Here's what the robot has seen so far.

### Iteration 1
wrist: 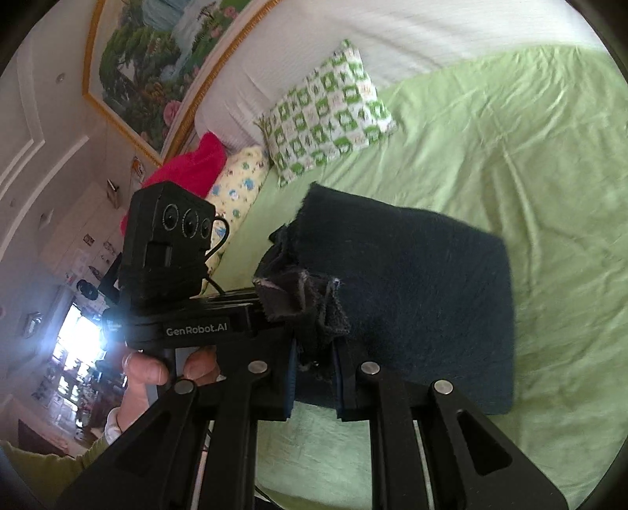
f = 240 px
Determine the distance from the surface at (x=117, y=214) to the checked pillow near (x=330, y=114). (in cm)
296.7 cm.
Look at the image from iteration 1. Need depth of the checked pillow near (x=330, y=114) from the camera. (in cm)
41.9 cm.

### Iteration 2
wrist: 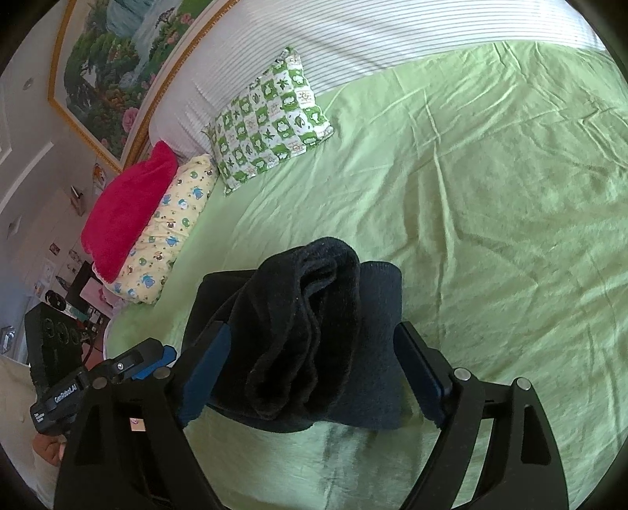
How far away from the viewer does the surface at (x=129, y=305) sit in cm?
56.3 cm.
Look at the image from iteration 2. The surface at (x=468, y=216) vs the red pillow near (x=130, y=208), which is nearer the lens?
The surface at (x=468, y=216).
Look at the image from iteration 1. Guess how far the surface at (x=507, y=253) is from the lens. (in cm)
15.4 cm.
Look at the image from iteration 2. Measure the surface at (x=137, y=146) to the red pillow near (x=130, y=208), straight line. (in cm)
71.9 cm.
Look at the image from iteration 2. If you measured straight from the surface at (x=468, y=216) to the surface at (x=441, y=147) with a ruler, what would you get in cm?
12.3 cm.
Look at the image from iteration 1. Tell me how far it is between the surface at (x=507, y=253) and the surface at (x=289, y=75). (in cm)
54.8 cm.
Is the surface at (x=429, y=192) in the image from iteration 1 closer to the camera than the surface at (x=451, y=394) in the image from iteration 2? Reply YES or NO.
NO.
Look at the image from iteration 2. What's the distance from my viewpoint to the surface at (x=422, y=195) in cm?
22.4 cm.
